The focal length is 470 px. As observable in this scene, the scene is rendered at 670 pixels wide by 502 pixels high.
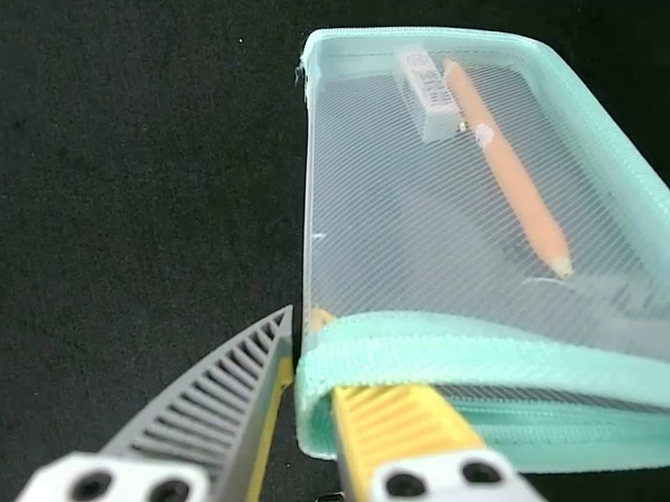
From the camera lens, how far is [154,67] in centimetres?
25.9

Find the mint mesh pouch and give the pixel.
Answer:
(419, 242)

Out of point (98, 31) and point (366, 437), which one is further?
point (98, 31)

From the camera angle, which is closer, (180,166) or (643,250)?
(643,250)

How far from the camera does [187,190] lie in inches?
10.45

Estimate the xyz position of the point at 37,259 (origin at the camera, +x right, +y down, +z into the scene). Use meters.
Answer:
(-0.164, 0.009, 0.274)

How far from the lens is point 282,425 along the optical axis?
26.8 cm

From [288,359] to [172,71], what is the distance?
0.666 ft

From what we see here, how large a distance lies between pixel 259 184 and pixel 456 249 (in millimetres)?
134

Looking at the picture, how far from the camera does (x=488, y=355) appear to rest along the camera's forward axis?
9.8 centimetres

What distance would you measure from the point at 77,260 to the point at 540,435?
0.250 metres

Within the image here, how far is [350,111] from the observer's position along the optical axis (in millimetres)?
214

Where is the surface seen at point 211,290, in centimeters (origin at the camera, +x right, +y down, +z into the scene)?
(-6.4, 2.6, 27.1)

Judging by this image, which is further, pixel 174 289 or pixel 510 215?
pixel 174 289

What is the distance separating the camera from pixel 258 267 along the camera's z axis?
0.268 m

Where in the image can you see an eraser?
(429, 90)

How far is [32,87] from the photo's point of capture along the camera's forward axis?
0.264 m

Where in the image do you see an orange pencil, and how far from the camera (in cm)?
(507,174), 18.4 cm

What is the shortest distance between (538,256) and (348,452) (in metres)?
0.108

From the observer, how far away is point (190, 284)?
0.271 meters
